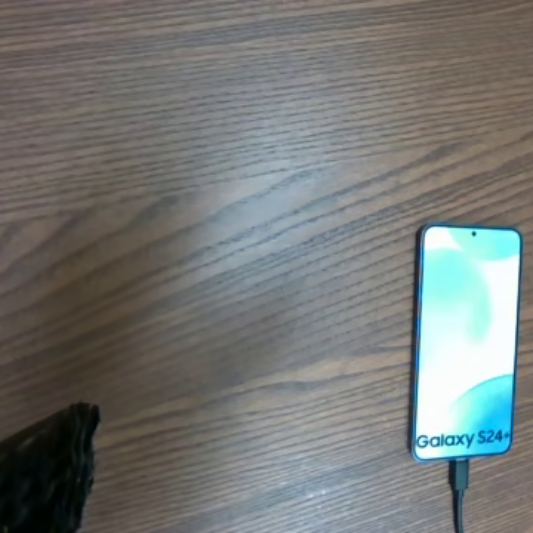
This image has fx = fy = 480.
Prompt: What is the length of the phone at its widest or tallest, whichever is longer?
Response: Approximately 157 millimeters.

